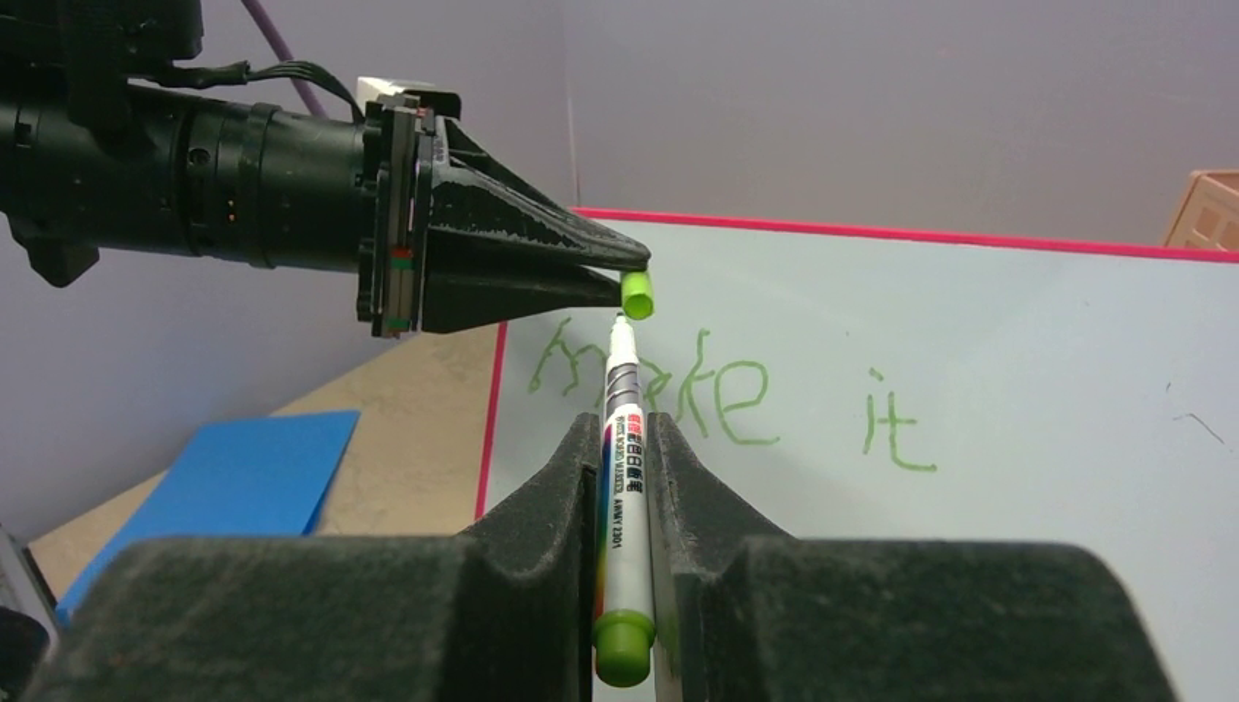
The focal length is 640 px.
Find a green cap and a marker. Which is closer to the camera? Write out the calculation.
Green cap: at (634, 281), depth ≈ 23.3 cm
Marker: at (626, 591), depth ≈ 9.5 cm
Compare the depths: 9.5 < 23.3
Answer: marker
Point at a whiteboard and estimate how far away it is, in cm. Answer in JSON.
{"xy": [1039, 361], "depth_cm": 32.5}
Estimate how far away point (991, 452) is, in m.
0.327
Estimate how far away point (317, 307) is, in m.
0.687
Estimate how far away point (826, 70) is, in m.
0.647
